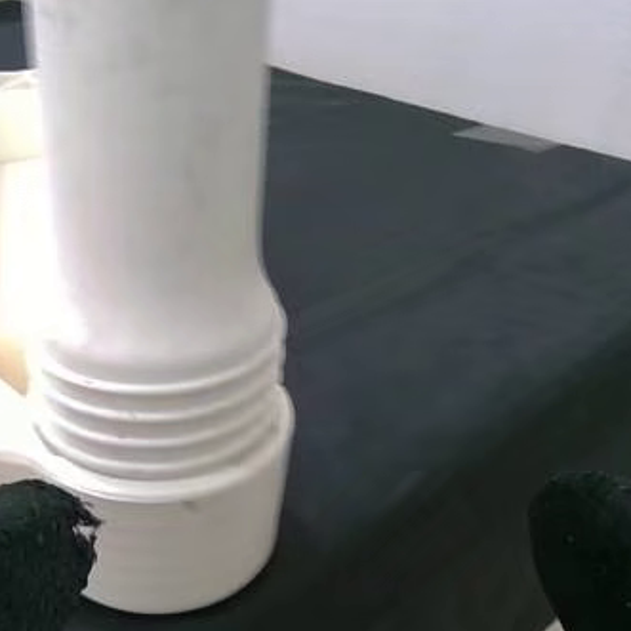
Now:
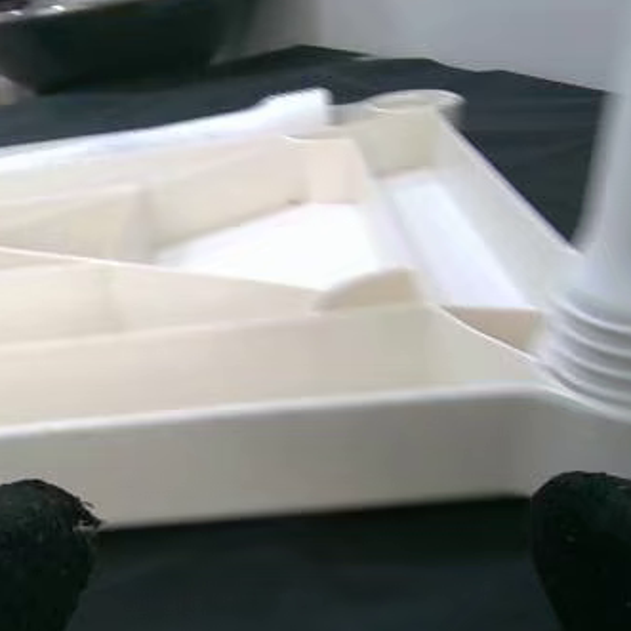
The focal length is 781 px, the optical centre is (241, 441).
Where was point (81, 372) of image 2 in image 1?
out of view
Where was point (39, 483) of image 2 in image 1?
on the gripper
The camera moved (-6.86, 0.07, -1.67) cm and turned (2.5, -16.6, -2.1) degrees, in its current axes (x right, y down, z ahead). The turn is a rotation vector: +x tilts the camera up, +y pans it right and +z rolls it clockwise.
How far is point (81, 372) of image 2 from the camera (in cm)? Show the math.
Same point in image 1: out of view, so can't triangulate
Estimated depth ~ 18.7 cm
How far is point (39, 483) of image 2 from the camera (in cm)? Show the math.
Same point in image 1: it moves with the camera, so can't triangulate
Estimated depth ~ 9.7 cm
